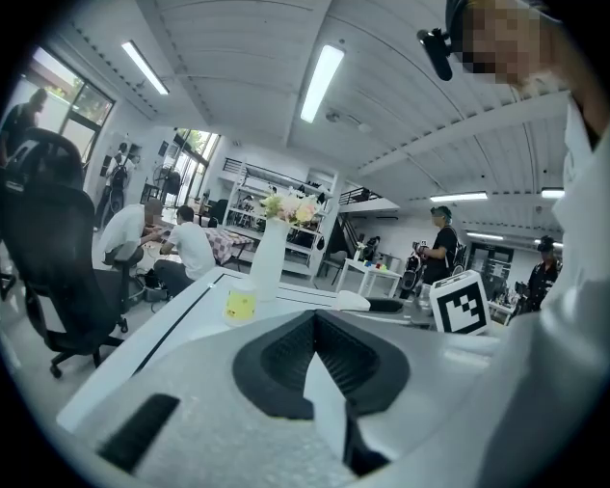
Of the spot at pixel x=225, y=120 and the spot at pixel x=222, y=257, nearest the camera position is the spot at pixel x=222, y=257.
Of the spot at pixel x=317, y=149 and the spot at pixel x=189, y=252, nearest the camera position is the spot at pixel x=189, y=252.
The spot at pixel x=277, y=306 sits 39.9 cm from the camera.
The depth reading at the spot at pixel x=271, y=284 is 40.5 cm.
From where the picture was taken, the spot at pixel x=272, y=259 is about 39.5 cm away.
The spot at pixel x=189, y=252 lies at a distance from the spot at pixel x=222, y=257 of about 38.8 cm.
